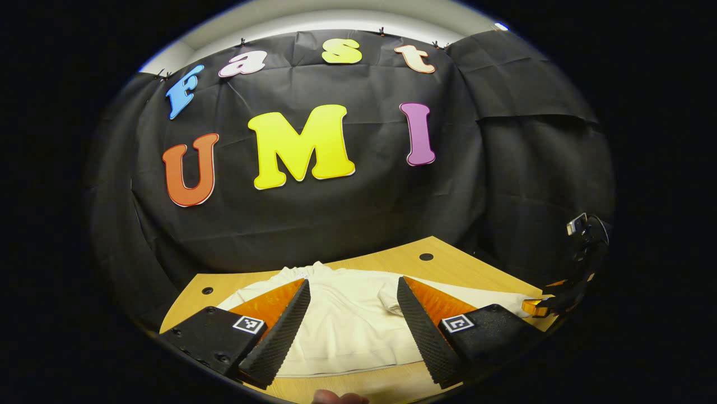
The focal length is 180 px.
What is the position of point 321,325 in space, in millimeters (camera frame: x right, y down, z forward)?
(-75, 281, 292)

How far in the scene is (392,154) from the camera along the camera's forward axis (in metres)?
0.601

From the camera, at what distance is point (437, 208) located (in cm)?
71.4

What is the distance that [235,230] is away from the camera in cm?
52.0

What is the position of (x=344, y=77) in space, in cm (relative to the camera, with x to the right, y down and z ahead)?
(-5.0, -56.3, 52.4)

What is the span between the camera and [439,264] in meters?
0.518

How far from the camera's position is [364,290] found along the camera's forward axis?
40.7cm

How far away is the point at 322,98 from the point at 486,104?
69.3cm

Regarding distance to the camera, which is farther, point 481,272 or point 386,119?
point 386,119

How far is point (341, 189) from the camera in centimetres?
58.5

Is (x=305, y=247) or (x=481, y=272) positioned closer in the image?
(x=481, y=272)

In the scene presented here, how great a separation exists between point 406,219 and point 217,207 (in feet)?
2.347

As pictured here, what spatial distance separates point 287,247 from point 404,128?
63.7 centimetres

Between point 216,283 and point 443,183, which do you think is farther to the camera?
point 443,183

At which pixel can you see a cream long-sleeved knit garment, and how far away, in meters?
(347, 326), 0.286 meters

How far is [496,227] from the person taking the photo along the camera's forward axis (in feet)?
2.197

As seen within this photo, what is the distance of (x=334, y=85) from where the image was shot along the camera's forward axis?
522 millimetres

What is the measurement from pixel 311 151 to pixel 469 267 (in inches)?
26.05
